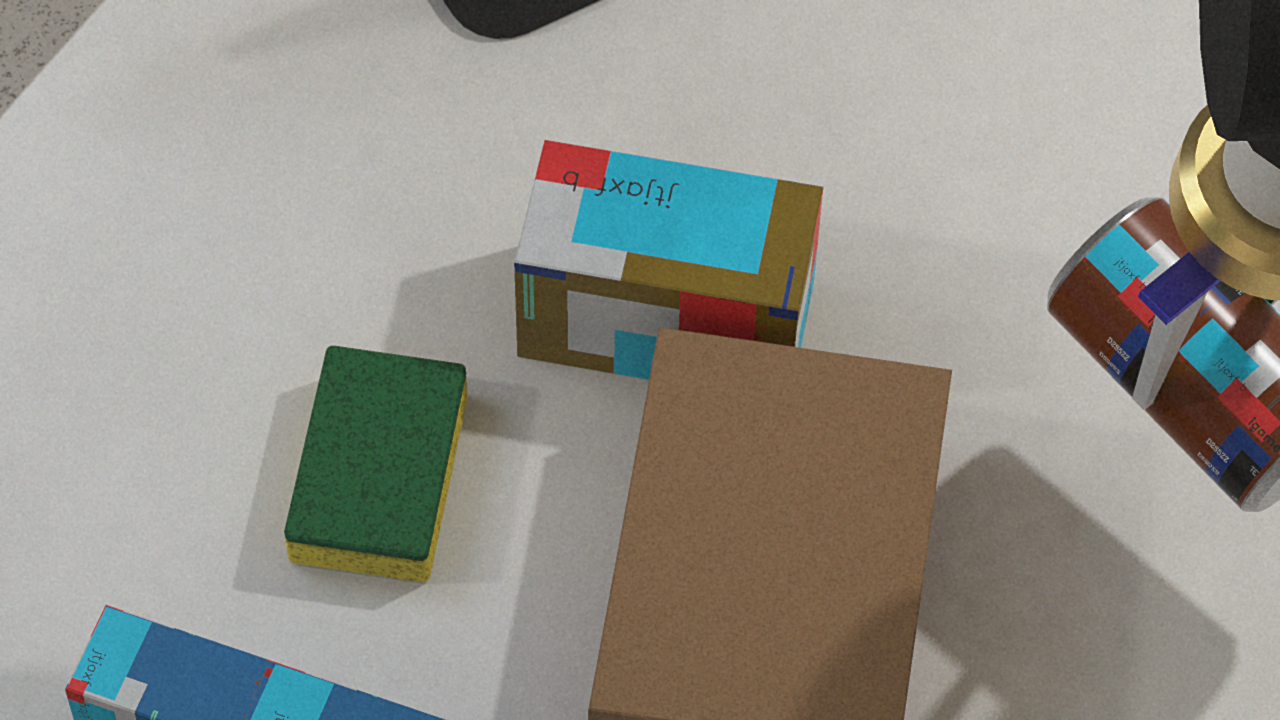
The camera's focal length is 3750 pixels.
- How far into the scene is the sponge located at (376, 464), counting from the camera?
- 5.2 feet
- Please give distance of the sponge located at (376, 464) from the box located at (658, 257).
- 0.5 feet
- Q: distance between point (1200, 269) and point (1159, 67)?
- 1.2 feet
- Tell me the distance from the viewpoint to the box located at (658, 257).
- 5.2 feet
